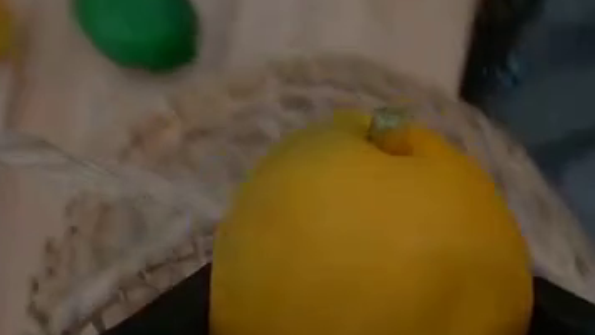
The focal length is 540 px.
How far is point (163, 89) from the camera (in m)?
0.397
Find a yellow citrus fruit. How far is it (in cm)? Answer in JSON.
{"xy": [367, 305], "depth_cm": 7.6}
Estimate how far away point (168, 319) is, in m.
0.077
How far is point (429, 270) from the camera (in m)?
0.078
